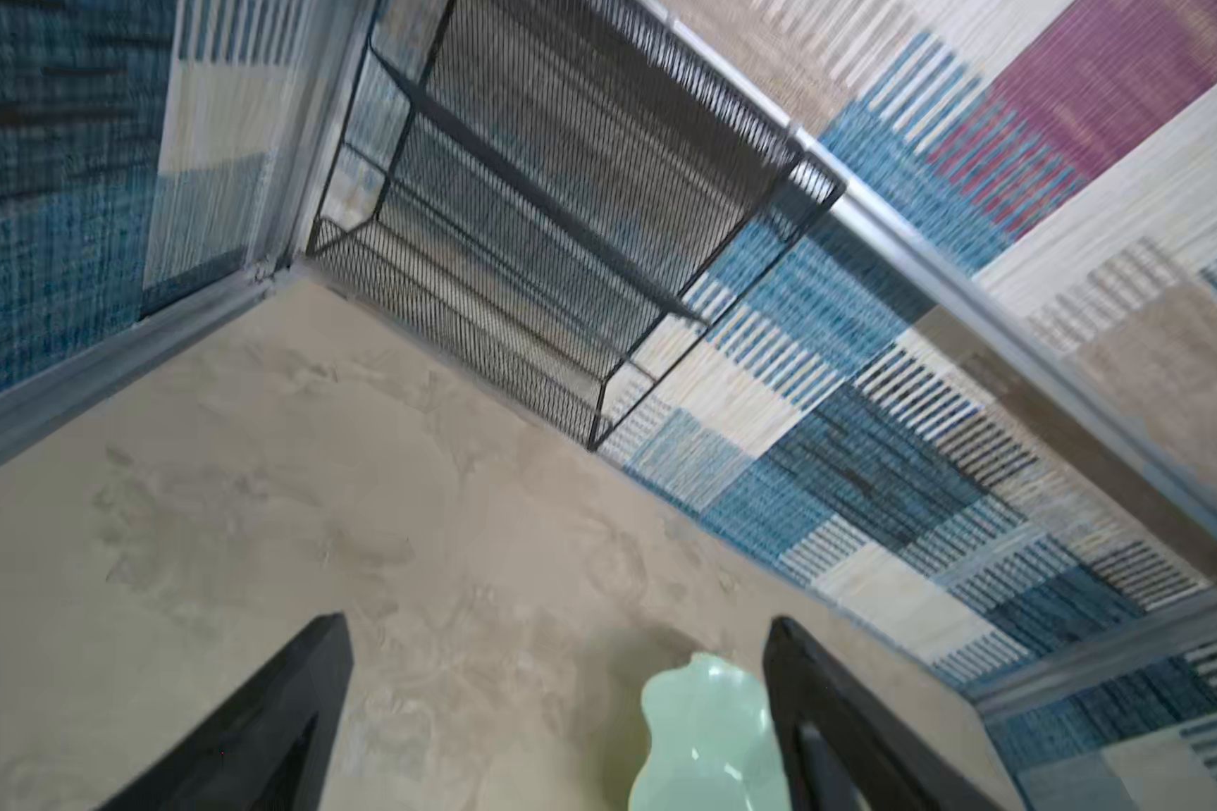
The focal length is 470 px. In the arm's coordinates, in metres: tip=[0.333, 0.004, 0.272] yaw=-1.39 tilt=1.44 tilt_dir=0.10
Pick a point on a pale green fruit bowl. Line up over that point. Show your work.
Pale green fruit bowl: at (713, 765)
Spot straight below the gripper: below the image
Gap right in the image ~ 0.313 m
Gap up in the image ~ 0.093 m
Image right, in the arm's axes = (cos(yaw), sin(yaw)) = (cos(-1.39), sin(-1.39)) = (0.180, -0.984)
Image up, in the arm's axes = (-sin(yaw), cos(yaw)) = (0.984, 0.180)
Move = gap right * image right + gap up * image up = 0.313 * (0.180, -0.984) + 0.093 * (0.984, 0.180) = (0.148, -0.291) m
Goal = tip + move = (0.333, 0.004) + (0.148, -0.291) = (0.481, -0.287) m
Distance to move = sqrt(0.148**2 + (-0.291)**2) = 0.326 m
Lined up to begin with (within 0.02 m)? 0.326 >= 0.02, so no
